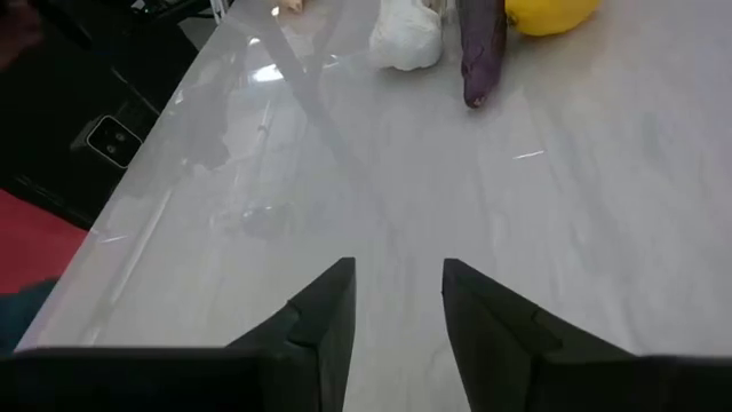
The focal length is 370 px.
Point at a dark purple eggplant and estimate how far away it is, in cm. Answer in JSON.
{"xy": [482, 76], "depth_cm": 22.0}
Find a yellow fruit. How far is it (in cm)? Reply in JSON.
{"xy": [540, 17], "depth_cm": 22.2}
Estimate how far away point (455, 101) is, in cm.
23.9
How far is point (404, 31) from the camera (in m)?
0.253
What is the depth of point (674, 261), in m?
0.137
